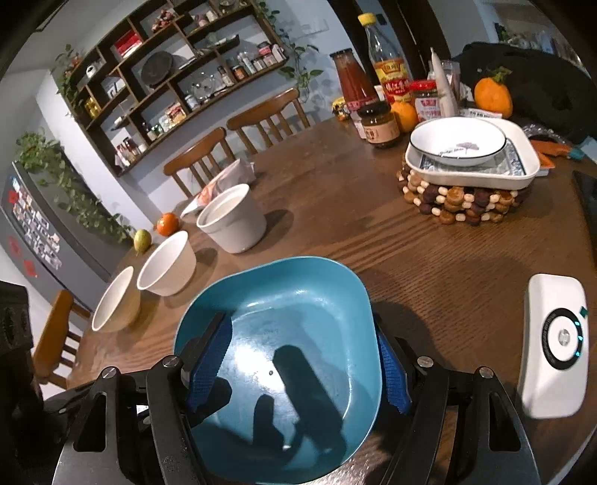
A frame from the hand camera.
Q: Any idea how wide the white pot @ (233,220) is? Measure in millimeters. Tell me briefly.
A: The span of the white pot @ (233,220) from edge to edge is 73 mm.
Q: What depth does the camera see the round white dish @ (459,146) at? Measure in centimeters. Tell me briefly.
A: The estimated depth of the round white dish @ (459,146) from the camera is 18.7 cm.
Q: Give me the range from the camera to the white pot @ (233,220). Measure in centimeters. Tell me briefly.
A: The z-distance from the camera to the white pot @ (233,220) is 26.0 cm.
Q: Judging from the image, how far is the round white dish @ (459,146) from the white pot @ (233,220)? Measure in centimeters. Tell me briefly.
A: The distance separating the round white dish @ (459,146) and the white pot @ (233,220) is roughly 27.6 cm.
